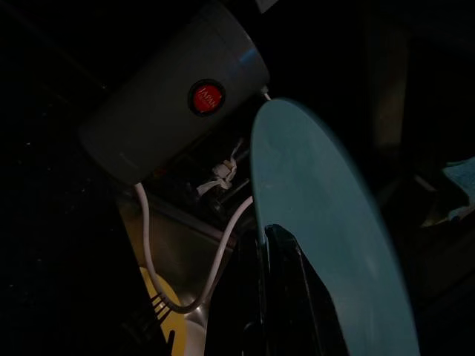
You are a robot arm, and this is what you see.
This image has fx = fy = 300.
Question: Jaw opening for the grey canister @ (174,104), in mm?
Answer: 111 mm

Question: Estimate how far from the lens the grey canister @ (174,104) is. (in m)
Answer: 0.355 m

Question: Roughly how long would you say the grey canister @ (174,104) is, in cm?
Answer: 23.5 cm

